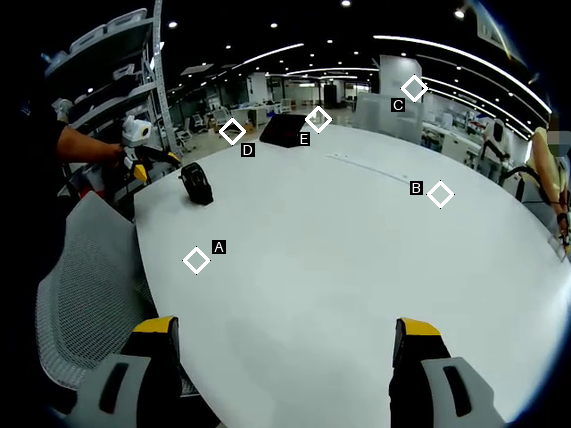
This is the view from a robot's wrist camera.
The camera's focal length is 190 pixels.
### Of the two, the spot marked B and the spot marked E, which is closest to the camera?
spot marked B

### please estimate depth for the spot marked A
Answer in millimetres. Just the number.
267

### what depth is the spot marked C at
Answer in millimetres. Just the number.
2920

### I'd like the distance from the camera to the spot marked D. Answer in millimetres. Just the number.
4131

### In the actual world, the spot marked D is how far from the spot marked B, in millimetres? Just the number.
4757

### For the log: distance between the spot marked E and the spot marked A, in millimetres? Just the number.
4576

